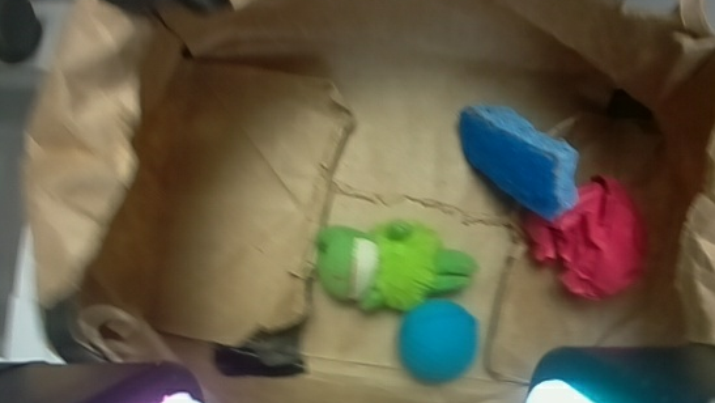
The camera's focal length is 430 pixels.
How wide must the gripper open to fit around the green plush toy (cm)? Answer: 4.4 cm.
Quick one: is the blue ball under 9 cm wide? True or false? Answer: True.
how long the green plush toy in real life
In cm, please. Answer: 7.8 cm.
